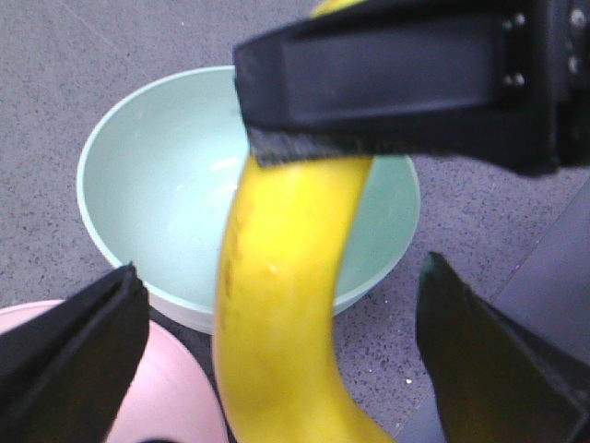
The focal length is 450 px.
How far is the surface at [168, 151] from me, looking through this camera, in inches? 13.1 inches
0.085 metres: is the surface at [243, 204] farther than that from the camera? yes
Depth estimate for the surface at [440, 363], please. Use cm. 10.2 centimetres
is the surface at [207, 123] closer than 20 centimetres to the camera no
